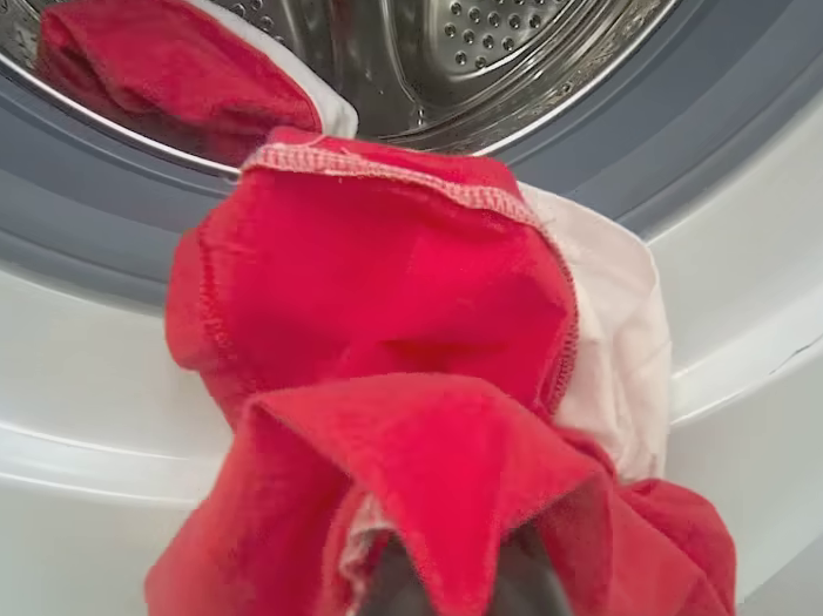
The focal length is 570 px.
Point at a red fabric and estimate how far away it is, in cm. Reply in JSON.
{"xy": [136, 56], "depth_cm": 20.7}
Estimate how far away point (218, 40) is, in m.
0.221
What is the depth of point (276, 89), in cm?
22.6
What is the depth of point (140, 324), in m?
0.183
